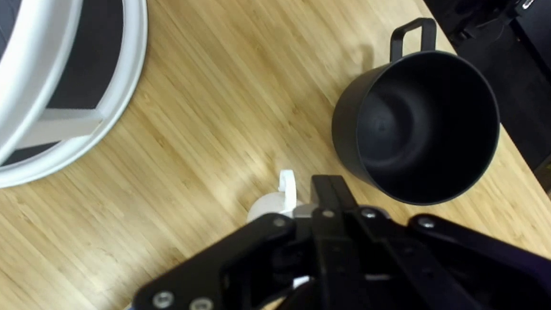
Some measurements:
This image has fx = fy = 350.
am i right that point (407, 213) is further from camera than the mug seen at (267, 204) yes
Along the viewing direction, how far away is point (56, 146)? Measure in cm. 29.8 cm
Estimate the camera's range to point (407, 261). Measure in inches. 3.7 in
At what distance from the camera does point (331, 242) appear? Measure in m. 0.103 m
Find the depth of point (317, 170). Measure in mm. 371 mm
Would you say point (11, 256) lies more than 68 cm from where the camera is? no
